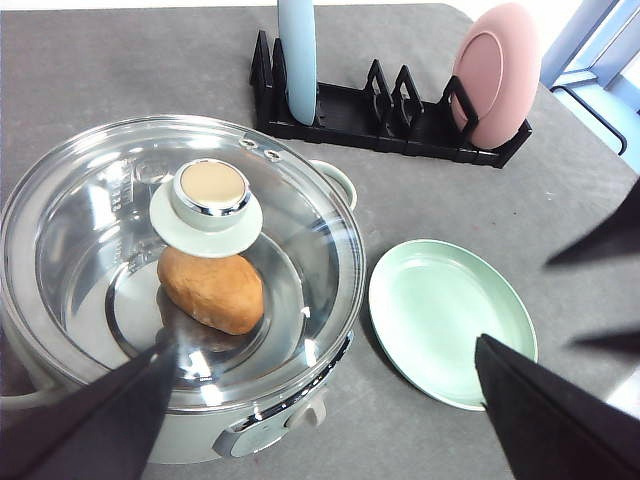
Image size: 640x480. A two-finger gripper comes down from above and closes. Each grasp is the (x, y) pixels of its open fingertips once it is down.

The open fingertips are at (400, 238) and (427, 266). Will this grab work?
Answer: Yes

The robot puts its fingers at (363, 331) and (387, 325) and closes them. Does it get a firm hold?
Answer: Yes

